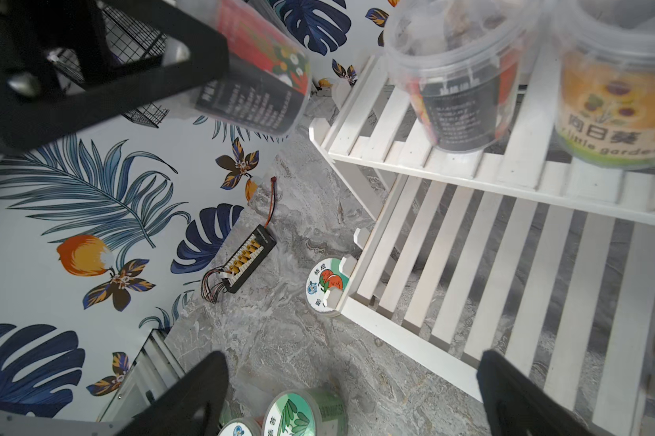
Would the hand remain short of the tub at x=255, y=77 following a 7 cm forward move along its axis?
Yes
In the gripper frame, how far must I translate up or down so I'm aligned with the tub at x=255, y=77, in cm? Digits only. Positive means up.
8.6
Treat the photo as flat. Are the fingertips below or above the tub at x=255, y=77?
Below
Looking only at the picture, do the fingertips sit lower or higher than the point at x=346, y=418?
Higher
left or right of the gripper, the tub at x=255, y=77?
left
